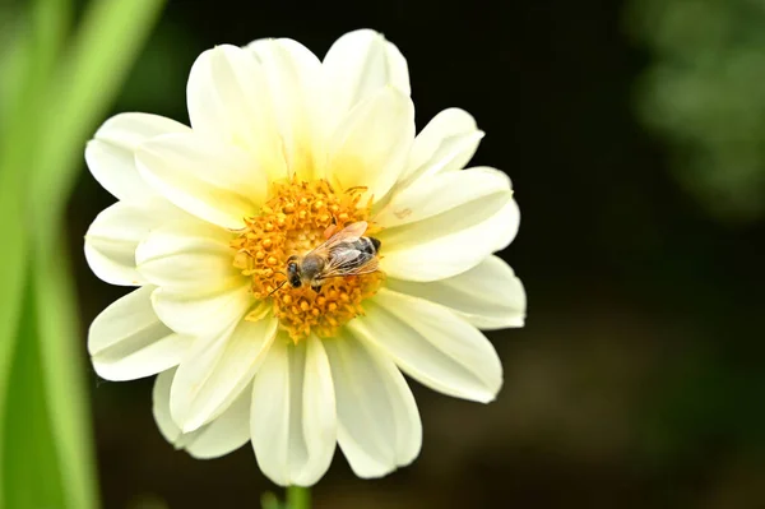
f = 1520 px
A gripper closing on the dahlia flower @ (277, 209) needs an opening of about 60 mm.
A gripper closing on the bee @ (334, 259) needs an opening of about 5 mm.
